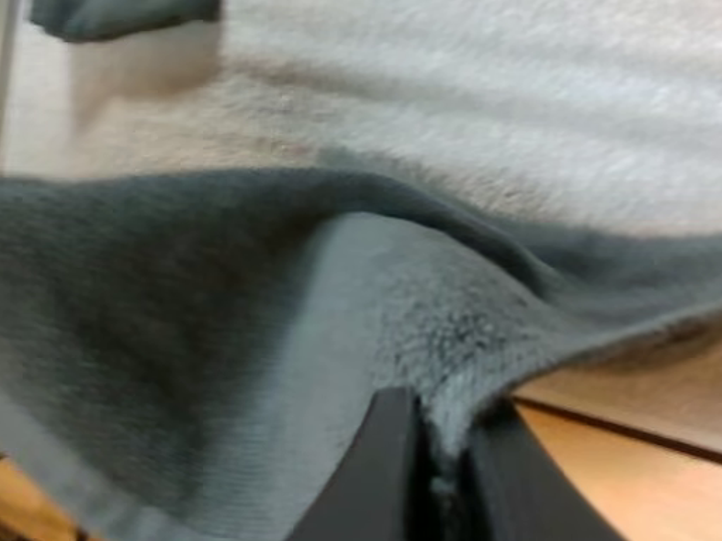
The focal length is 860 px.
Operator: Hey, which is nearer the camera, the surface at (130, 95) or the surface at (645, 382)?
Robot: The surface at (645, 382), it seems.
Operator: Hey, which is nearer the camera, the surface at (291, 44) or the surface at (707, 534)?
Robot: The surface at (707, 534), it seems.
Operator: Hey, which is nearer the camera, the surface at (664, 368) or the surface at (192, 21)?
Robot: The surface at (664, 368), it seems.
Operator: Find the depth of the surface at (678, 119). [centimeters]
Robot: Roughly 39.2 centimetres.
Operator: What is the direct line distance between the surface at (192, 21) and the surface at (645, 382) (centimeters)?
Robot: I get 37.0 centimetres.
Operator: How far is the surface at (130, 95) away from the surface at (291, 44) (centimeters)?
Robot: That's roughly 14.6 centimetres.
Operator: How far apart, point to point, are the surface at (678, 119) and the surface at (707, 534) (centimeters)?
Robot: It comes to 18.7 centimetres.
